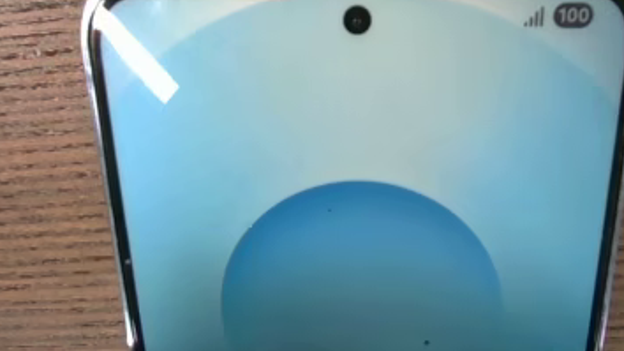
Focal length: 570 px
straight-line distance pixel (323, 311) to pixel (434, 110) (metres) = 0.032
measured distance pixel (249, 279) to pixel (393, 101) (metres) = 0.031
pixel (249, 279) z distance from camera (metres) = 0.080
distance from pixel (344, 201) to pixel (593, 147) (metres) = 0.033
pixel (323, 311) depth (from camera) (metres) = 0.080
